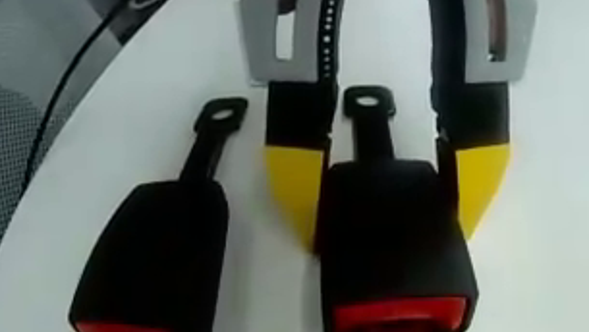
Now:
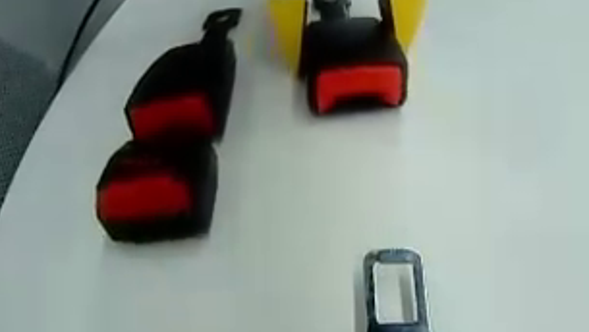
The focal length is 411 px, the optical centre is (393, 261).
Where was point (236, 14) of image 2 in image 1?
[241, 109]
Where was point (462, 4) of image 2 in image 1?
[544, 115]
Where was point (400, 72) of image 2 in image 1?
[471, 299]
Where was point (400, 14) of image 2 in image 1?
[478, 182]
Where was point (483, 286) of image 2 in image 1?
out of view
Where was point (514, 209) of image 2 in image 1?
out of view
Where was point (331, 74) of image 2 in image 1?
[366, 302]
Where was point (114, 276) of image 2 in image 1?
out of view
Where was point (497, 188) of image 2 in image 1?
out of view
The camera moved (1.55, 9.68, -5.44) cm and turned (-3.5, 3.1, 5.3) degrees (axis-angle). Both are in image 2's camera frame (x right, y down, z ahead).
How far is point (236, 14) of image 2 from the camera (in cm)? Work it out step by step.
In image 1: (241, 109)
Lens distortion: too large to triangulate
Depth ≈ 25.1 cm
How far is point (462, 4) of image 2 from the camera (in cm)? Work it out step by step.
In image 1: (544, 115)
Lens distortion: too large to triangulate
Depth ≈ 28.4 cm
